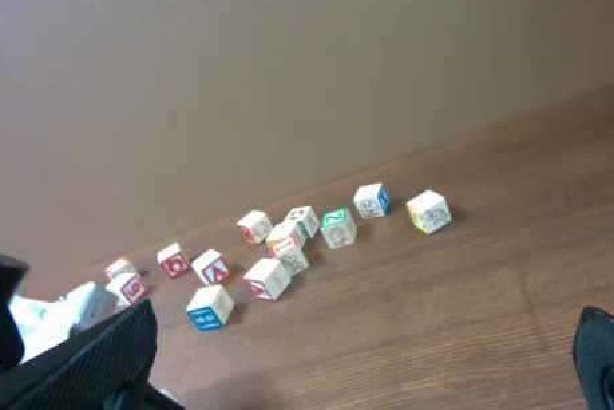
How far are the gripper fingertips from the small whitish wooden letter cube located at (427, 207)?
Answer: 35.5 centimeters.
